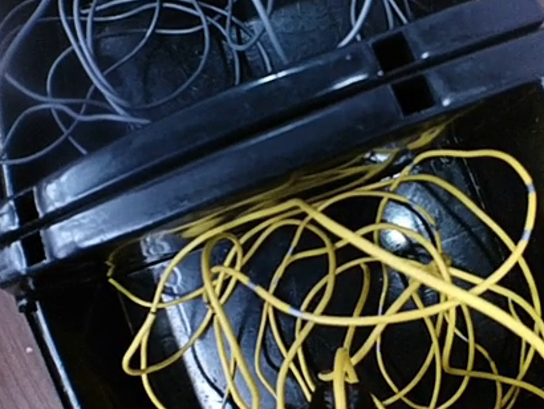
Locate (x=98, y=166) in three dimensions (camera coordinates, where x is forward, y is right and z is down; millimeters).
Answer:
(92, -37, -7)

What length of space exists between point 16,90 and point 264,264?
0.111 meters

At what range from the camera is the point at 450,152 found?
0.132 meters

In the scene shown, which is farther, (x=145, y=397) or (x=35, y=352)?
(x=35, y=352)

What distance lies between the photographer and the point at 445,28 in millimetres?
77

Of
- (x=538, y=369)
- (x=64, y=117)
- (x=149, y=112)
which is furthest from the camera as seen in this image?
(x=149, y=112)

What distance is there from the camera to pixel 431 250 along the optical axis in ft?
0.435

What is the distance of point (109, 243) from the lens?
91mm

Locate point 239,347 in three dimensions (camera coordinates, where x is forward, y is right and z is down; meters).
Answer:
(0.154, -0.012, 0.050)

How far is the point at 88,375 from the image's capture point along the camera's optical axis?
14.1 centimetres

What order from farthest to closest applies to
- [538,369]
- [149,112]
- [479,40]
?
[149,112]
[538,369]
[479,40]

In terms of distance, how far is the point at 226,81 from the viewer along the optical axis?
16.7cm

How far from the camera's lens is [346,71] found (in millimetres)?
81

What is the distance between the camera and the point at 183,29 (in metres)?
0.171

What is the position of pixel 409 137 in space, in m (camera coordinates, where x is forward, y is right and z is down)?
(0.089, 0.028, -0.014)

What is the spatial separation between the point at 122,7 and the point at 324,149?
144mm

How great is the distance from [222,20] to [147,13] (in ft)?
0.115

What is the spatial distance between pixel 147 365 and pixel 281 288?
6.4 cm

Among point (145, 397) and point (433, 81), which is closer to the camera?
point (433, 81)

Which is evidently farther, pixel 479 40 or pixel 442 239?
pixel 442 239

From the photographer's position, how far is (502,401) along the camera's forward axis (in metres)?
0.135

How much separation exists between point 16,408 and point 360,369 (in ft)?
0.561

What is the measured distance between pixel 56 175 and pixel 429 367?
131 mm
